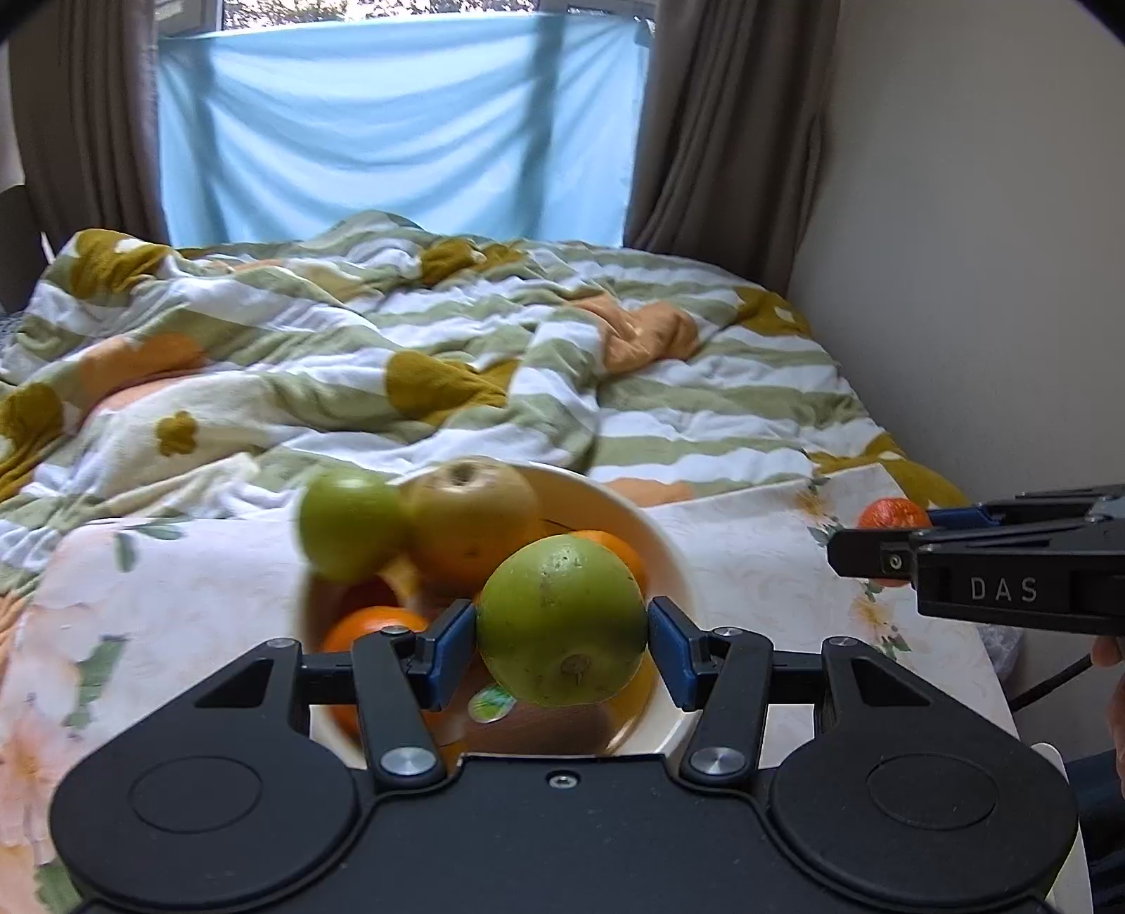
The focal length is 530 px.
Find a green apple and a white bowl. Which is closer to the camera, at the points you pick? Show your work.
Green apple: at (560, 614), depth ~ 12.5 cm
White bowl: at (571, 499), depth ~ 29.4 cm
Compare the depths: 12.5 < 29.4
Closer: green apple
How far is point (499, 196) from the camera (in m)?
1.21
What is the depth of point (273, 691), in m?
0.07
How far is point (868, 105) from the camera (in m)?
0.75
